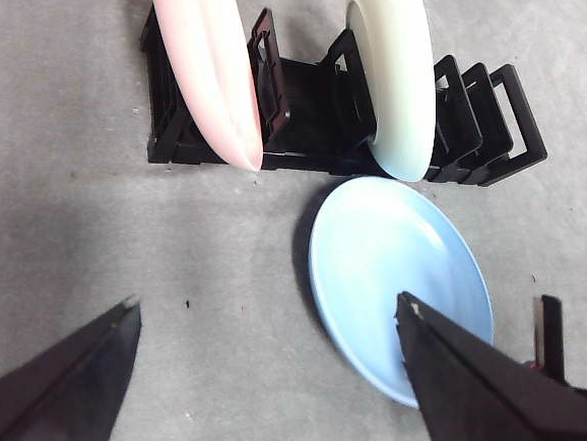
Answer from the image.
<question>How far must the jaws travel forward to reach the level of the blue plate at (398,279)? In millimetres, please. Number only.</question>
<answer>267</answer>
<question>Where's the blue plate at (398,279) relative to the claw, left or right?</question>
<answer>right</answer>
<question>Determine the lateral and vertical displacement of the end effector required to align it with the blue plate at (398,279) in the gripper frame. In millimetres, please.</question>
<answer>right: 118 / down: 149</answer>
